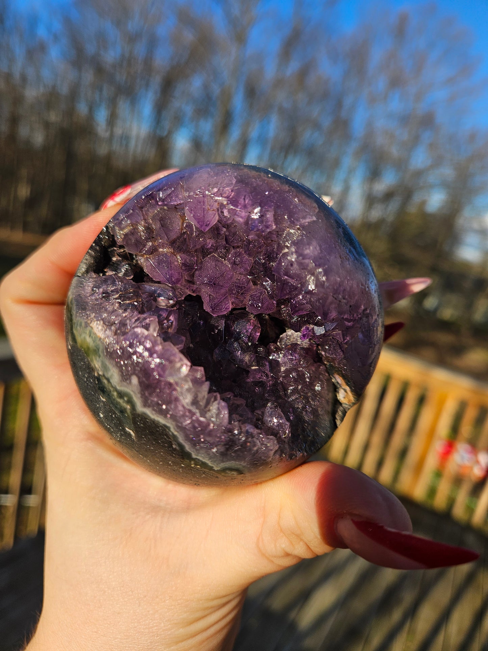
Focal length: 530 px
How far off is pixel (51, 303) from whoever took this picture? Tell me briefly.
The camera is separated from pixel (51, 303) by 128.8 cm.

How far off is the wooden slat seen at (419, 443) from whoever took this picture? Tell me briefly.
The camera is separated from the wooden slat seen at (419, 443) by 291.6 cm.

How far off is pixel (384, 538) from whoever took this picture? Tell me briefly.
The camera is separated from pixel (384, 538) by 75.2 cm.

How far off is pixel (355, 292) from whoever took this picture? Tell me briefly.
The camera is separated from pixel (355, 292) by 81.9 cm.

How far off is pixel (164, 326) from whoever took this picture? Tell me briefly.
The camera is separated from pixel (164, 326) by 79.3 cm.

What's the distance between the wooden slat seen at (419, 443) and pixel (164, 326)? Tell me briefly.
The distance of the wooden slat seen at (419, 443) from pixel (164, 326) is about 247.6 cm.

